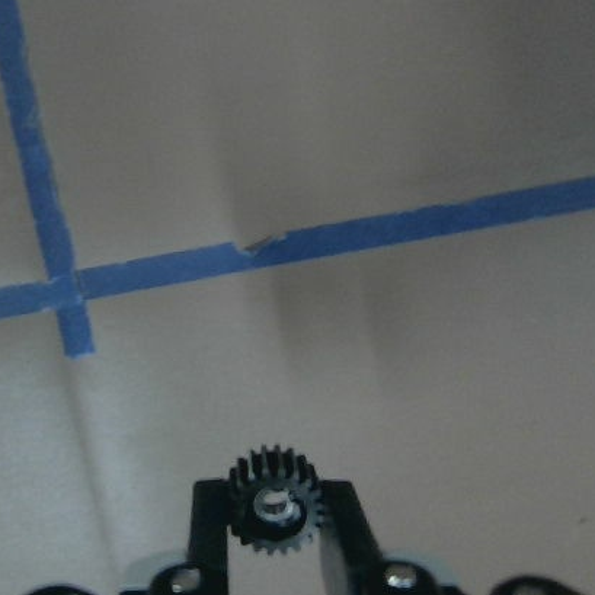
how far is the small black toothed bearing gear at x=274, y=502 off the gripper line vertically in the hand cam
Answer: up 0.4 in
